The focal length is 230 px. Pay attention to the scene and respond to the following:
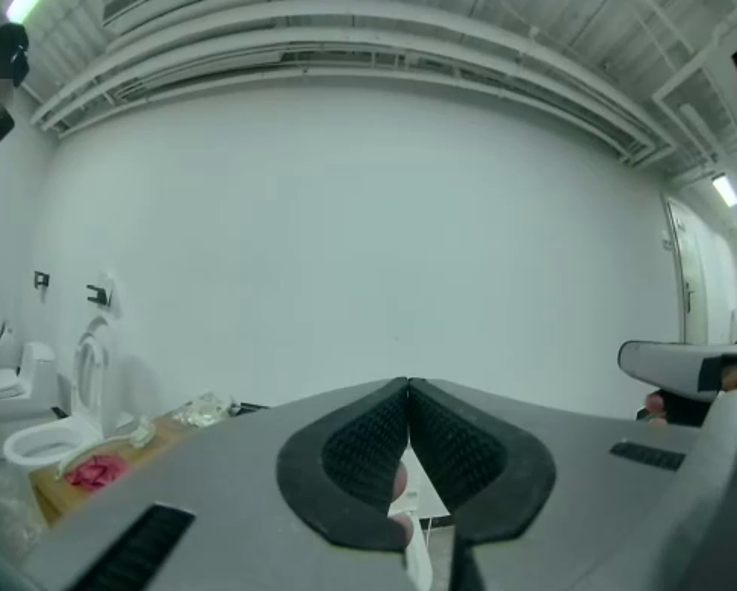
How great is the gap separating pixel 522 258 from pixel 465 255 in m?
0.336

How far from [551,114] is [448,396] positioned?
2.238 metres

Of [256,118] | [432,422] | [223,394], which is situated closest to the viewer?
[432,422]

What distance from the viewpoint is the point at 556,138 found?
3.549ft

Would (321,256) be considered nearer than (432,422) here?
No

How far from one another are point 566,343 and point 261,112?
221.5 centimetres

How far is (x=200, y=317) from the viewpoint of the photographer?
985 millimetres

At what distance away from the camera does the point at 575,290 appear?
3.253 feet

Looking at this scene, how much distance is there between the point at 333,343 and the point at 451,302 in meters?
0.551

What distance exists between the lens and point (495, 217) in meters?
1.025

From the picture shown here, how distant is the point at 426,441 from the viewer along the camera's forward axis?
0.096 metres

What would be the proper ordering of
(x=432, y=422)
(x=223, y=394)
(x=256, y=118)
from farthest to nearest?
(x=256, y=118) → (x=223, y=394) → (x=432, y=422)

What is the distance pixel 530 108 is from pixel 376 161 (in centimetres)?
135.1

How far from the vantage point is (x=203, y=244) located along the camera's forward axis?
3.323ft

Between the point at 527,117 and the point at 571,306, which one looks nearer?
the point at 571,306

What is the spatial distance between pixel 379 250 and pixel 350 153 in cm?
55.0

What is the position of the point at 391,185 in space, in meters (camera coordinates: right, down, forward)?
(0.103, -0.539, 1.036)

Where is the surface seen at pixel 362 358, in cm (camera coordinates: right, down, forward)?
(-2.8, 26.8, 96.9)

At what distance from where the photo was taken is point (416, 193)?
1033 mm

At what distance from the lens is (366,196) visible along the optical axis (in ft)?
3.381

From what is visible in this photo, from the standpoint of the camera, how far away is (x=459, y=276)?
998 millimetres

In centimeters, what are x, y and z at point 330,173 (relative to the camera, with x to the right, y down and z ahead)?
(-20.1, -60.0, 104.1)
